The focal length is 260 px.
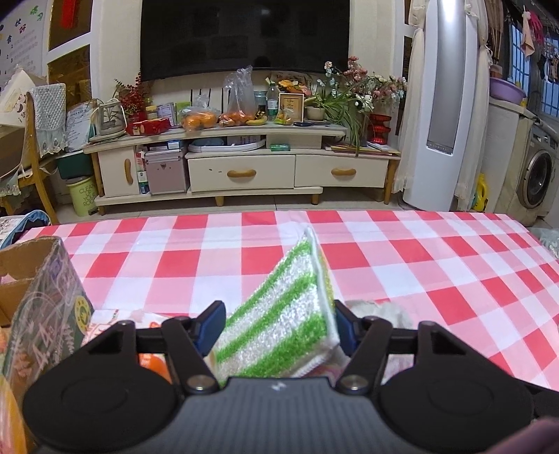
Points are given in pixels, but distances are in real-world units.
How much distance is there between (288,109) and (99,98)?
1.135 metres

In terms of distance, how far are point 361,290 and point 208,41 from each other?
1403 millimetres

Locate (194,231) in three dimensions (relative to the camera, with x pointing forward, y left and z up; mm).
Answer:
(353, 118, 18)

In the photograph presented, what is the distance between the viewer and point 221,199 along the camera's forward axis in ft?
4.215

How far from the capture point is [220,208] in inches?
49.76

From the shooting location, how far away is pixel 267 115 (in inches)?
48.49

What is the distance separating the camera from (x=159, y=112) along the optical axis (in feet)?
3.654

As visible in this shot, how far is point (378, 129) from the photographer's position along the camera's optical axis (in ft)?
4.386

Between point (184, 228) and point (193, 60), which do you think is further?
point (193, 60)

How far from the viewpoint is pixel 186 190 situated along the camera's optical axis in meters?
1.212

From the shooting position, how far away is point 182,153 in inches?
43.96

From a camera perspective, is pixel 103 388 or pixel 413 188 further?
pixel 413 188

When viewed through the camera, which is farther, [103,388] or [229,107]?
[229,107]

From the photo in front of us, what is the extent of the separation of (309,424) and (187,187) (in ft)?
4.284

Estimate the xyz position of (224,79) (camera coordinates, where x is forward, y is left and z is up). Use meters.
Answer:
(1.185, 0.292, 0.895)

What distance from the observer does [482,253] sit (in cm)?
32.5

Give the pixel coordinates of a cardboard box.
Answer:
(31, 279)

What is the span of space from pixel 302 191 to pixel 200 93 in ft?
2.576
